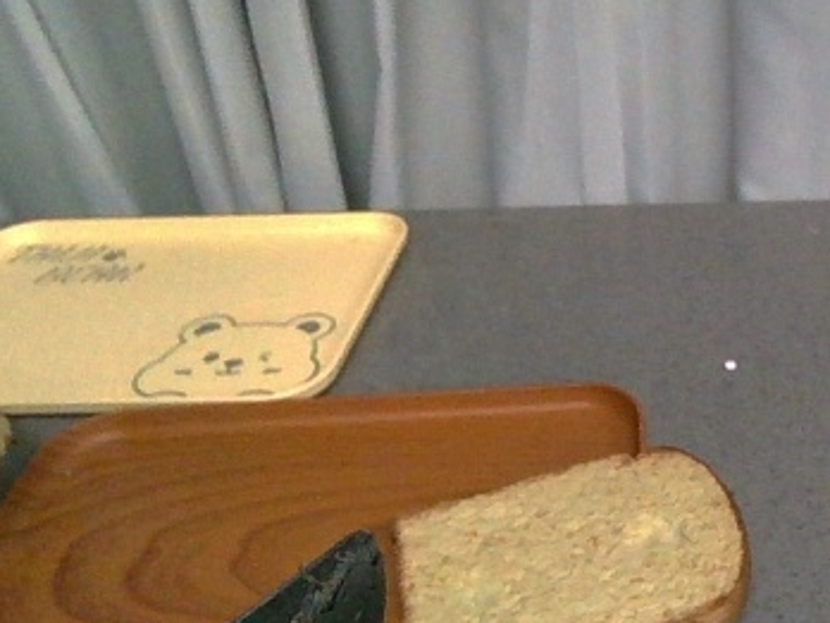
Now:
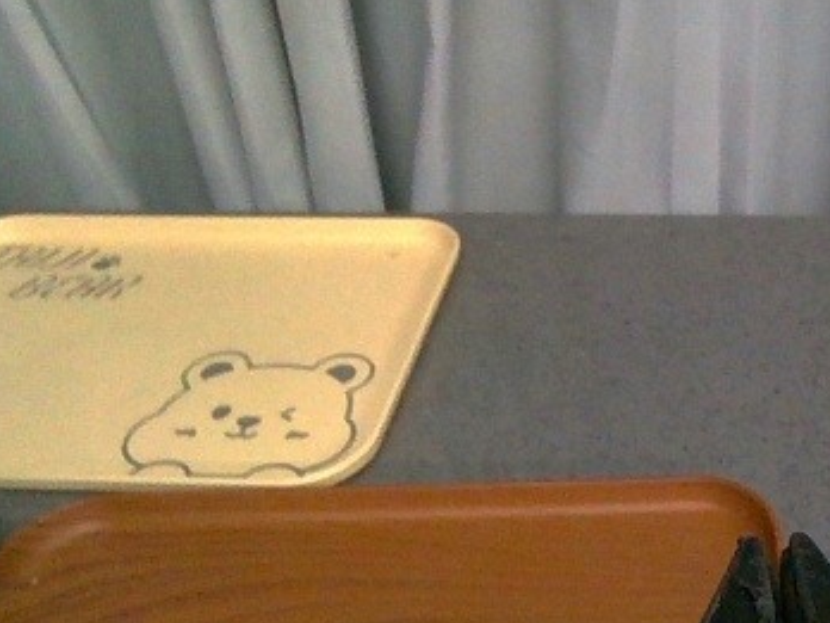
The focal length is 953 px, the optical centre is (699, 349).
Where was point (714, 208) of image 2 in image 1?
[622, 199]
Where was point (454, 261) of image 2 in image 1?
[401, 244]
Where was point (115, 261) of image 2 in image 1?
[121, 254]
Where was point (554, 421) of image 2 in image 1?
[478, 355]
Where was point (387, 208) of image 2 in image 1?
[348, 205]
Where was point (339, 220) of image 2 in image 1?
[306, 216]
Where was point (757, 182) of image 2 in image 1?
[656, 176]
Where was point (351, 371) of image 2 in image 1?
[316, 325]
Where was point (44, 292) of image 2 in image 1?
[63, 278]
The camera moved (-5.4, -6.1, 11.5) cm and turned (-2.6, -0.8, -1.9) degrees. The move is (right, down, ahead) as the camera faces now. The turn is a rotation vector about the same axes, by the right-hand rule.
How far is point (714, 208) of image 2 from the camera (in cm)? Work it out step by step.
In image 1: (622, 199)
Lens distortion: small
With the camera's turn undone = (622, 199) rotated by (2.6, 0.8, 1.9) degrees = (641, 152)
Disparity in x = 641 - 714 = -73 px
Pixels from centre = 641 - 699 = -58 px
Depth = (focal length * move right - pixels from centre * move ahead) / disparity = (953 * (-5.4) - (-58) * 11.5) / (-73) = (-5146.2 - (-667)) / (-73) = -4479.2 / (-73) = 61.4 cm
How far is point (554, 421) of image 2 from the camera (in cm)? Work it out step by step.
In image 1: (478, 355)
Lens distortion: small
With the camera's turn undone = (478, 355) rotated by (2.6, 0.8, 1.9) degrees = (492, 305)
Disparity in y = 305 - 421 = -116 px
Pixels from centre = 305 - 349 = -44 px
Depth = (focal length * move down - pixels from centre * move ahead) / disparity = (953 * (-6.1) - (-44) * 11.5) / (-116) = (-5813.3 - (-506)) / (-116) = -5307.3 / (-116) = 45.8 cm
